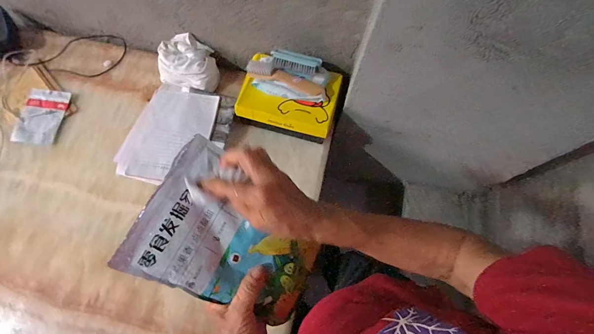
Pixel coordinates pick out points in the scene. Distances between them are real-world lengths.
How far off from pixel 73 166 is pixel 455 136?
1.042 metres

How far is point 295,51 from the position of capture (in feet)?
2.665

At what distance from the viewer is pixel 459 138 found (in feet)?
2.870

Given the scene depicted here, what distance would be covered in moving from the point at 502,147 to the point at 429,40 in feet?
1.426

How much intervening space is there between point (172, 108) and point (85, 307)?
52.6cm

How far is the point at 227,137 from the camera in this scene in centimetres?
84.2

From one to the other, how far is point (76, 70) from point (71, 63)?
0.099 feet

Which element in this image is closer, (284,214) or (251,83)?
(284,214)

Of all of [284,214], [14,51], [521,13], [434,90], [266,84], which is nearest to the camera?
[284,214]

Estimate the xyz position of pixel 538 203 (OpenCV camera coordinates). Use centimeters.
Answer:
(75.2, 11.4, 96.9)

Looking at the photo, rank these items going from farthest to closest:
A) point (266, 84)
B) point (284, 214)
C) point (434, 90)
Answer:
point (266, 84) > point (434, 90) > point (284, 214)

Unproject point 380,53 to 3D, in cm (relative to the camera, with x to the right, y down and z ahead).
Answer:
(17.5, -24.0, 65.7)

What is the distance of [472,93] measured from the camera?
69.6cm

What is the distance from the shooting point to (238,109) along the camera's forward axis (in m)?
0.821

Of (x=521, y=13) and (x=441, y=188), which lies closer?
(x=521, y=13)

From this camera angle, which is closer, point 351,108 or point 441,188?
point 351,108

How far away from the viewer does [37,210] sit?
78.7cm

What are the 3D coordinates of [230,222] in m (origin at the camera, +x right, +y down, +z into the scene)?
(-0.080, 0.066, 0.373)

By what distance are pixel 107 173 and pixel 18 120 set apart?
32.3cm

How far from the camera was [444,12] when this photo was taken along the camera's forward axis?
50.9cm

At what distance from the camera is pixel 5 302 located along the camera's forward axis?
710 millimetres

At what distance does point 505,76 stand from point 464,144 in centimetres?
31.5

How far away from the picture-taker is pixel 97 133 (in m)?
0.864
